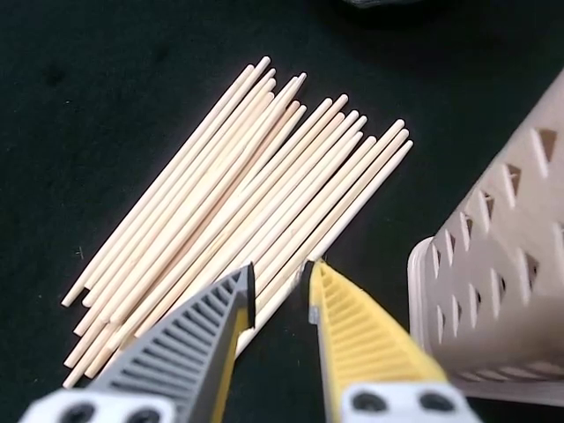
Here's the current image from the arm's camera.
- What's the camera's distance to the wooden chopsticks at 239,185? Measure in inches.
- Close to 9 in.
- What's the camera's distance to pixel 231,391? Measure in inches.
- Close to 7 in.
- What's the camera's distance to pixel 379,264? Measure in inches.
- Close to 8 in.
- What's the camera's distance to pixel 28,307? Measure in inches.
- Close to 8 in.
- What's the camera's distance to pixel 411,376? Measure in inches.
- Close to 3 in.
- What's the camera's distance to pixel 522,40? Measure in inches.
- Close to 12 in.
